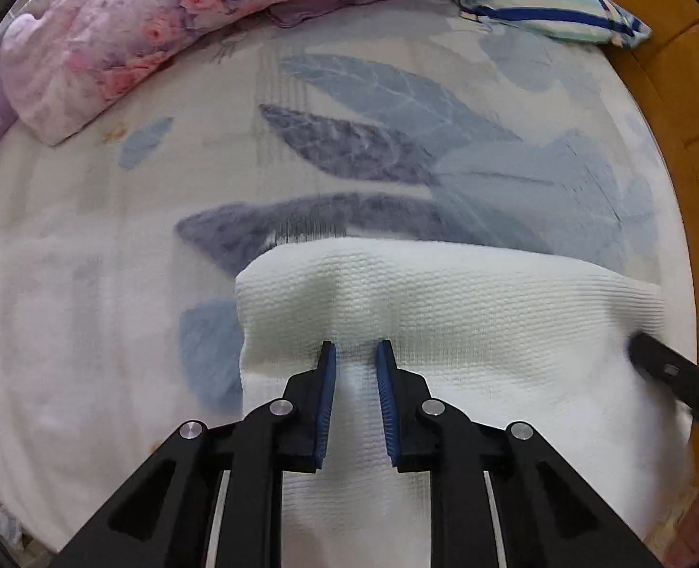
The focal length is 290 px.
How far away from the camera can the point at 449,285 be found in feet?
0.446

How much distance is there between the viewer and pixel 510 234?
0.204m

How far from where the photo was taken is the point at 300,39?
227mm

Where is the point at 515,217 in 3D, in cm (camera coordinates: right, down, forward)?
(13.2, -5.3, 20.6)

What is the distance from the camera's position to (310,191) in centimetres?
20.7

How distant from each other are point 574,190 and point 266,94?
0.981 feet

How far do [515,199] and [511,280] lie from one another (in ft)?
0.355

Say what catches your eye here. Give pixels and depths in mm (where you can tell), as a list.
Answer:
- white waffle-knit sweater (451, 316): 135 mm
- striped pillow (557, 16)
- pink floral quilt (115, 34)
- bed sheet (356, 129): 214 mm

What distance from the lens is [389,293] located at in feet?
0.440

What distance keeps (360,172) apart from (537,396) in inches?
7.57

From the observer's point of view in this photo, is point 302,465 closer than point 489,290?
Yes

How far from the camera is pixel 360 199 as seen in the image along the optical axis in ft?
0.675

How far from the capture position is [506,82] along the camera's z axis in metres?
0.226

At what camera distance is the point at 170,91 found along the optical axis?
0.720 ft

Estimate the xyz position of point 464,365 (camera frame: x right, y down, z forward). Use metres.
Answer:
(0.059, 0.042, 0.141)

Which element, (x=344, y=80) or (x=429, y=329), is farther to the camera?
(x=344, y=80)

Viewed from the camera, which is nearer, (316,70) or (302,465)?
(302,465)

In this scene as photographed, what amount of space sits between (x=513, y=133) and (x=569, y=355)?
0.655 feet
